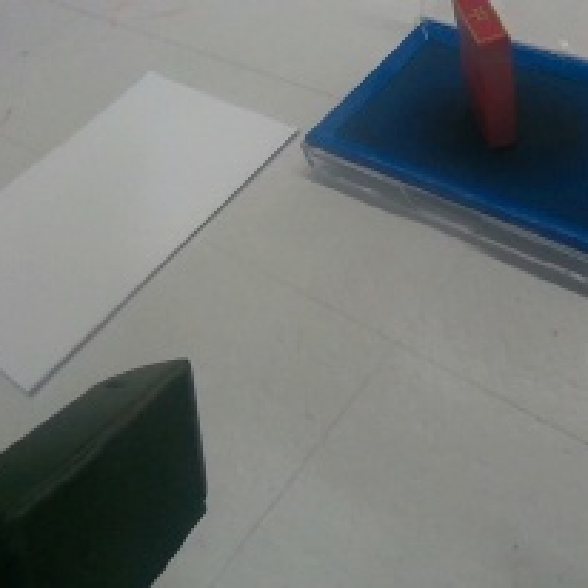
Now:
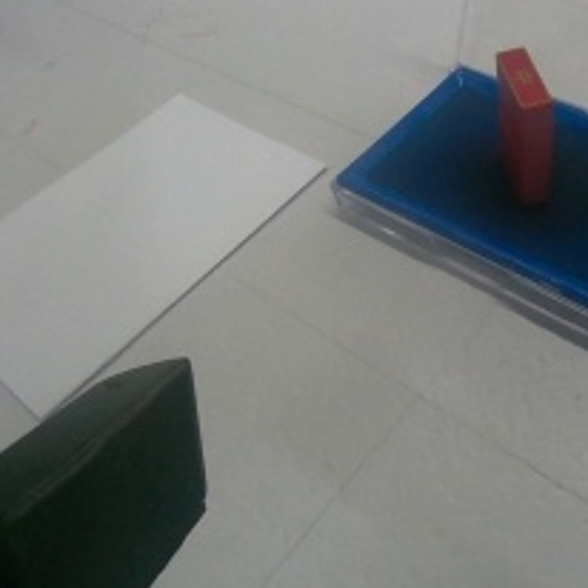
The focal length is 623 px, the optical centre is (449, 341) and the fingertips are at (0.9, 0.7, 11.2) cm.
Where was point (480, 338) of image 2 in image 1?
[456, 283]
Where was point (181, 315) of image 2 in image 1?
[161, 283]
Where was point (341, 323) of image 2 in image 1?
[317, 280]
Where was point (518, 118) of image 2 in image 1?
[476, 57]
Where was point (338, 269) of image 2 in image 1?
[312, 228]
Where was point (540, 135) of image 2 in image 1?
[500, 73]
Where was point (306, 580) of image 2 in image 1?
[292, 526]
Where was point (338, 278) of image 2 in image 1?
[313, 236]
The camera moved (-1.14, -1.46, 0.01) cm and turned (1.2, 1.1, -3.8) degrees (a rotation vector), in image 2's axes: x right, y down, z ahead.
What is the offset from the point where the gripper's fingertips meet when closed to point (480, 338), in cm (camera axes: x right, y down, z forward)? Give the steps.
In image 1: (456, 283)
Lens distortion: small
Corrected for the turn = (456, 283) rotated by (-1.2, -1.1, 3.8) degrees = (447, 296)
Parallax in y = 296 - 338 = -42 px
Pixels from centre = 296 - 341 = -45 px
Depth = (focal length × move down - pixels from centre × move ahead) / parallax = (623 × (-1.46) - (-45) × 0.01) / (-42) = (-909.58 - (-0.45)) / (-42) = -909.13 / (-42) = 21.6 cm
Right of the camera = (x - centre x) × depth / focal length = (480 - 449) × 21.6 / 623 = 1.1 cm
Down from the camera = (y - centre y) × depth / focal length = (338 - 341) × 21.6 / 623 = -0.1 cm
Offset = (right, down, depth) - fingertips = (1.1, -0.1, 21.6) - (0.9, 0.7, 11.2) = (0.2, -0.8, 10.4) cm
Between the fingers? no
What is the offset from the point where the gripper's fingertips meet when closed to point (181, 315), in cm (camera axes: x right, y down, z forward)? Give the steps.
In image 1: (161, 283)
Lens distortion: small
Corrected for the turn = (161, 283) rotated by (-1.2, -1.1, 3.8) degrees = (151, 276)
Parallax in y = 276 - 315 = -39 px
Pixels from centre = 276 - 341 = -65 px
Depth = (focal length × move down - pixels from centre × move ahead) / parallax = (623 × (-1.46) - (-65) × 0.01) / (-39) = (-909.58 - (-0.65)) / (-39) = -908.93 / (-39) = 23.3 cm
Right of the camera = (x - centre x) × depth / focal length = (181 - 449) × 23.3 / 623 = -10.0 cm
Down from the camera = (y - centre y) × depth / focal length = (315 - 341) × 23.3 / 623 = -1.0 cm
Offset = (right, down, depth) - fingertips = (-10.0, -1.0, 23.3) - (0.9, 0.7, 11.2) = (-10.9, -1.7, 12.1) cm
Between the fingers? no
